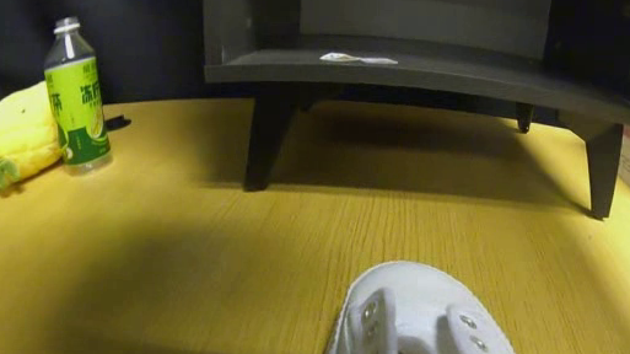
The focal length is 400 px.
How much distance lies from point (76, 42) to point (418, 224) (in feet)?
1.33

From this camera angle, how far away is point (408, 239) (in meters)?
0.27

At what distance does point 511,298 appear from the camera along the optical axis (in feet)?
0.69

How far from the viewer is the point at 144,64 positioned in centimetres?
64.2

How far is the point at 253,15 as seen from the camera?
32.6 cm

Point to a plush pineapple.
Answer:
(12, 139)

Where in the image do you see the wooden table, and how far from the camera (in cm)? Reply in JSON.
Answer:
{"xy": [89, 341], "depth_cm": 18.7}

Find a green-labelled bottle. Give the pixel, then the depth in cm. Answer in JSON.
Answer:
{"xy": [77, 101], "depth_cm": 37.0}

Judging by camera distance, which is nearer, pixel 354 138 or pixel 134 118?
pixel 354 138

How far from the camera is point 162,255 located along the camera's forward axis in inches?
10.31

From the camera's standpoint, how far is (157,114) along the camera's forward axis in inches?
23.71

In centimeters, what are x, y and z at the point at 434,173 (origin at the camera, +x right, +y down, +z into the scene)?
(11.3, -0.6, 37.6)

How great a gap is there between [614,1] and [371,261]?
370 millimetres

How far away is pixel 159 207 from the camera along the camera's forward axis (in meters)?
0.33

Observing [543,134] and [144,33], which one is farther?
[144,33]

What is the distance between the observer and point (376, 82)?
10.47 inches

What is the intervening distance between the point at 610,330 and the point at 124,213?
0.38 meters

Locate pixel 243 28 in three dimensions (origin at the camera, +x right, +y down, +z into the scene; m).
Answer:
(-0.061, -0.143, 0.311)

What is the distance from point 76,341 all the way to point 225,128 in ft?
1.21

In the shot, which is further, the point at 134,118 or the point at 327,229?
the point at 134,118
